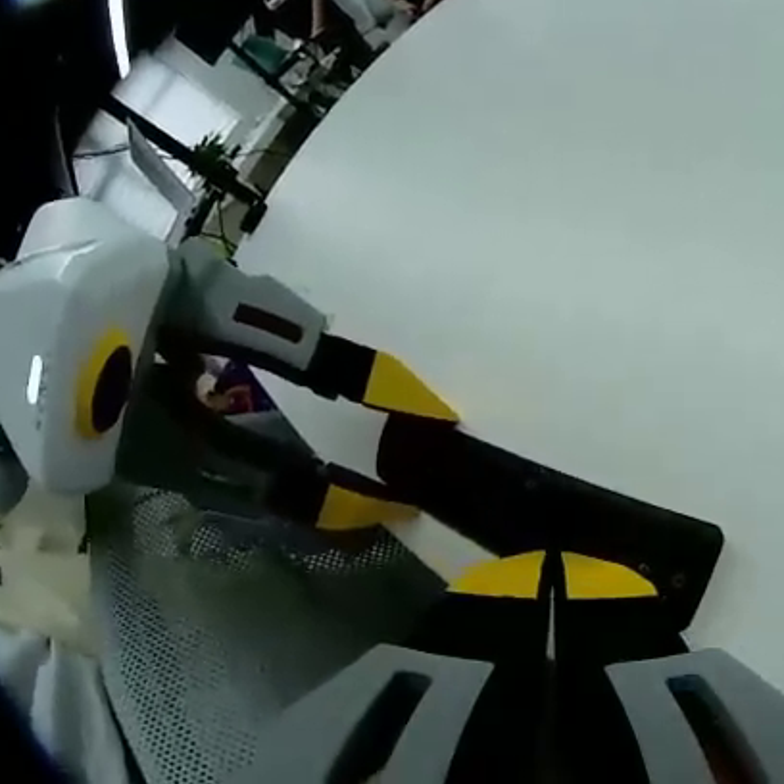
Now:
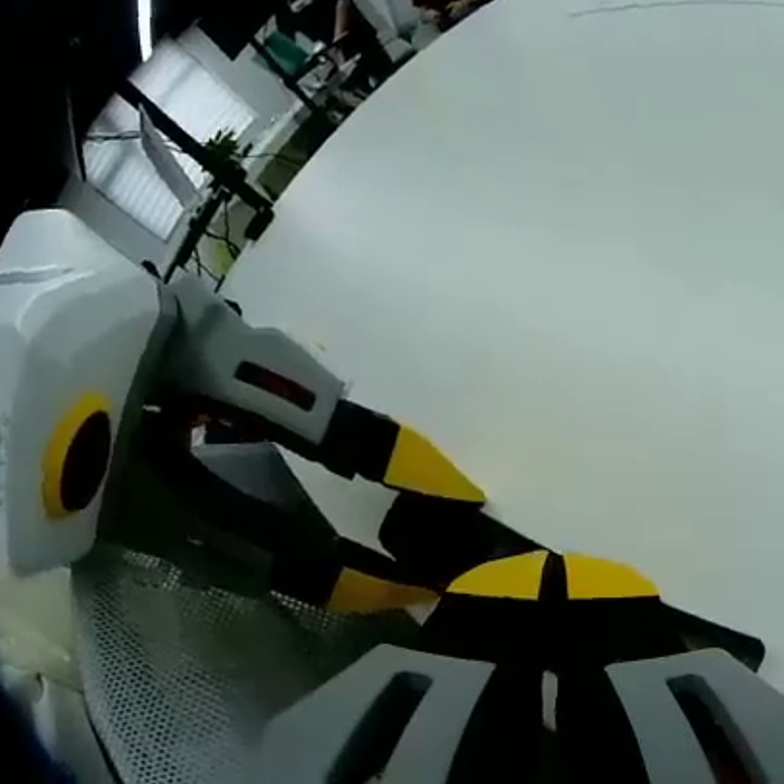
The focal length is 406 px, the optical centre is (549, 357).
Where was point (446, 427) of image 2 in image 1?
[431, 366]
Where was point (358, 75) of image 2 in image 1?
[339, 67]
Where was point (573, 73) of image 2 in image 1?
[540, 44]
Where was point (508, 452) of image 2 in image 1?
[486, 380]
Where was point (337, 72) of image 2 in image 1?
[318, 66]
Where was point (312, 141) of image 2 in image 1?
[297, 136]
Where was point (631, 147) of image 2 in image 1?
[591, 103]
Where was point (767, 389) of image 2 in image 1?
[719, 299]
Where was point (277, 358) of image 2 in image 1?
[269, 300]
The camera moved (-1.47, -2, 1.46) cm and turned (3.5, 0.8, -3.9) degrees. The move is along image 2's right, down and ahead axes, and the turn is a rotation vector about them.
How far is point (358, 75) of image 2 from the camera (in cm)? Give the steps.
In image 1: (339, 67)
Lens distortion: too large to triangulate
Estimated depth ≈ 157.0 cm
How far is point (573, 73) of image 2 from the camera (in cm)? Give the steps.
In image 1: (540, 44)
Lens distortion: too large to triangulate
Estimated depth ≈ 29.1 cm
